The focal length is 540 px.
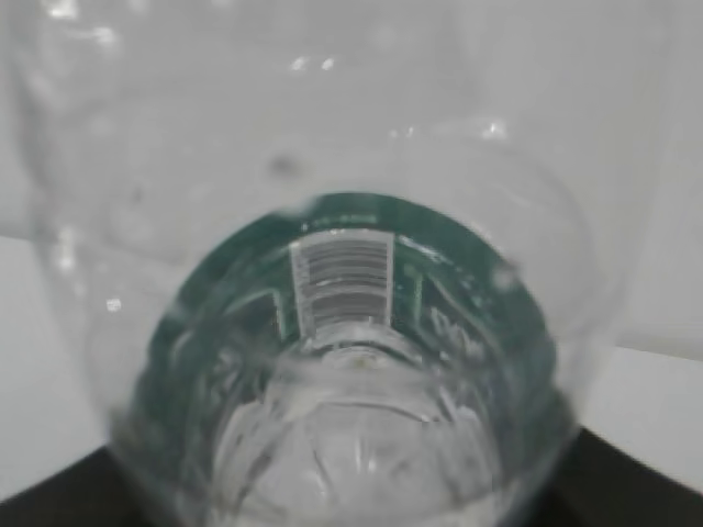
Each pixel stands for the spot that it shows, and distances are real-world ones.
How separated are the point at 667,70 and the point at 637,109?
0.095 ft

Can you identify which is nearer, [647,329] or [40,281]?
[647,329]

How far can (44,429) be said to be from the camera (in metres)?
0.373

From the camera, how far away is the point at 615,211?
0.388m

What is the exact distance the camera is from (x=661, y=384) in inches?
15.17

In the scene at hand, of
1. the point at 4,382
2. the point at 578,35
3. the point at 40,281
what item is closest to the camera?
the point at 578,35

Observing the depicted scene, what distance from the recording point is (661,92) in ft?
1.080

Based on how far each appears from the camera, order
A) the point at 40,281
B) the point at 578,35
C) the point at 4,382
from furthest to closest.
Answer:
the point at 40,281 → the point at 4,382 → the point at 578,35

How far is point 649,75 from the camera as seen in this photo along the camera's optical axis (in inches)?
12.95

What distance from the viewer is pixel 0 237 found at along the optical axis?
591 millimetres

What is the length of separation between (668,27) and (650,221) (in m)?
0.129

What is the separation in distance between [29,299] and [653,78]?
0.528m

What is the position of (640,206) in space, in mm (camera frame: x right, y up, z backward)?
(199, 25, -376)

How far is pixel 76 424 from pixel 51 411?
0.026m

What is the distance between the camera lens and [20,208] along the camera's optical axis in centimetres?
55.8

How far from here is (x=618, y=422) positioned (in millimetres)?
361

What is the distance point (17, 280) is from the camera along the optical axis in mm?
522

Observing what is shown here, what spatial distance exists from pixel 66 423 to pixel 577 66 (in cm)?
41.9

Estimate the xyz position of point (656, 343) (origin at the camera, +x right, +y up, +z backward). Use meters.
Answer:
(0.238, -0.079, -0.428)

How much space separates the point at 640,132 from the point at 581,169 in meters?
0.047

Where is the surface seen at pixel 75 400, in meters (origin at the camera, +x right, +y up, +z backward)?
(-0.202, -0.114, -0.394)

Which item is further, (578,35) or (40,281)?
(40,281)
